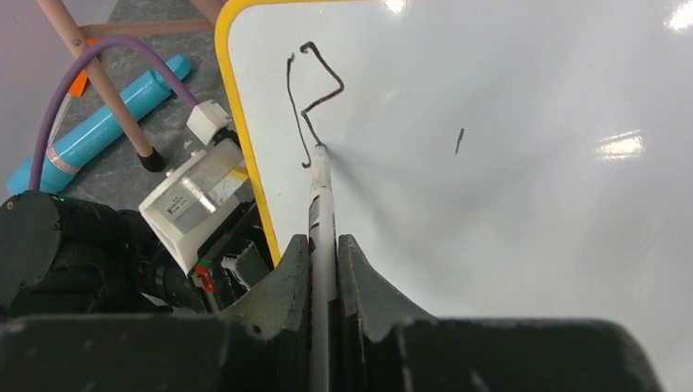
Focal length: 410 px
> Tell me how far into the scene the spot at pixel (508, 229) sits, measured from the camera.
177 mm
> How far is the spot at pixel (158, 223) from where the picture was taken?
200 mm
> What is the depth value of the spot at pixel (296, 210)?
204 mm
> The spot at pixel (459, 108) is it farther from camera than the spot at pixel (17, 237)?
no
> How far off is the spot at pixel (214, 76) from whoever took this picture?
420 mm
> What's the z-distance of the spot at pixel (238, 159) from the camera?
206 mm
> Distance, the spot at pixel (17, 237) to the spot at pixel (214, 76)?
259 mm
